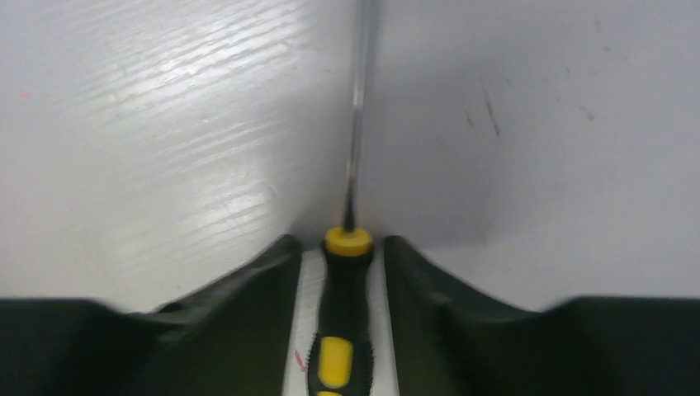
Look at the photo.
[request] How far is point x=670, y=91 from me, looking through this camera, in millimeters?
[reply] 128 millimeters.
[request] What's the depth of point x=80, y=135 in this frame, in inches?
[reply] 5 inches.
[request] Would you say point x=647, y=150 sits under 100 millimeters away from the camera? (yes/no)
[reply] No.
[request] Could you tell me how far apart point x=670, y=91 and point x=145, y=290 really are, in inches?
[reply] 9 inches.
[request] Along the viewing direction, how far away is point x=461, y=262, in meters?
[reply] 0.16 meters.
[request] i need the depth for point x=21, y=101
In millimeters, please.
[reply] 122 millimeters.
